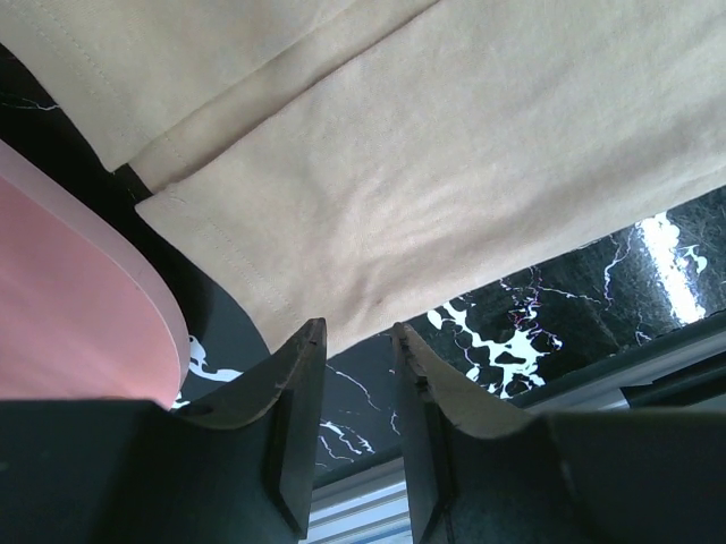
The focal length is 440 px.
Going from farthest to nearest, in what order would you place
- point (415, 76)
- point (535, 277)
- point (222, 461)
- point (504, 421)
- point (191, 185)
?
point (535, 277) > point (191, 185) > point (415, 76) > point (504, 421) > point (222, 461)

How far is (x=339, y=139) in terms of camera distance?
178 millimetres

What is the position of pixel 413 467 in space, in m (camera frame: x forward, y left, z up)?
(0.090, -0.010, -0.039)

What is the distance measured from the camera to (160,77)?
0.166m

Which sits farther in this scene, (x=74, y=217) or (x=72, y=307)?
(x=72, y=307)

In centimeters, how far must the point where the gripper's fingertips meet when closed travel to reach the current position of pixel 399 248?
6.8

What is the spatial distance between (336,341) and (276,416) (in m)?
0.161

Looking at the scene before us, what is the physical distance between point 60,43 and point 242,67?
0.066m

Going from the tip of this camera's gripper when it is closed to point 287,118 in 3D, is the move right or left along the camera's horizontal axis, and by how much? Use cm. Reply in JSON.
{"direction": "left", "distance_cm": 2.8}

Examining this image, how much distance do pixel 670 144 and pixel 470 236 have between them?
0.085 meters

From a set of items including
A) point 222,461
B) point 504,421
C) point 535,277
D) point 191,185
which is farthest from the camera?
point 535,277

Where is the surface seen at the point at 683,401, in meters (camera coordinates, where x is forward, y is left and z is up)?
(0.264, -0.193, -0.076)

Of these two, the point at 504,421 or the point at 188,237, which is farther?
the point at 188,237

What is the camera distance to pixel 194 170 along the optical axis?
7.39 inches

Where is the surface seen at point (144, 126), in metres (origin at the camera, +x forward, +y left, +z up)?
(0.176, 0.088, 0.060)

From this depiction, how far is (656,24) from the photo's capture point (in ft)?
0.496

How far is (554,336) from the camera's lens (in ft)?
0.789

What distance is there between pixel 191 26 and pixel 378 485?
322 millimetres

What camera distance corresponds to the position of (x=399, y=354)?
0.123 m

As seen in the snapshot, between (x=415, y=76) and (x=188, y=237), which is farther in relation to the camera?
(x=188, y=237)

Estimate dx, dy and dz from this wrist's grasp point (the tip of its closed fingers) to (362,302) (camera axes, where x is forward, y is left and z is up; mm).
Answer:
(70, -1, 7)

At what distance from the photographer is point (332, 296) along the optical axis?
22.1 cm

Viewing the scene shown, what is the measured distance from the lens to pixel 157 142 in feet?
0.591

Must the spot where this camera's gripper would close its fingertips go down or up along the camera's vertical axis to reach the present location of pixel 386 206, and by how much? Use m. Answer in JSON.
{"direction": "up", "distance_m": 0.050}

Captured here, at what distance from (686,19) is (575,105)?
0.041 meters

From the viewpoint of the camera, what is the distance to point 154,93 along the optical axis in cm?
16.9

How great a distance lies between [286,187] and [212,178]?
0.101 ft
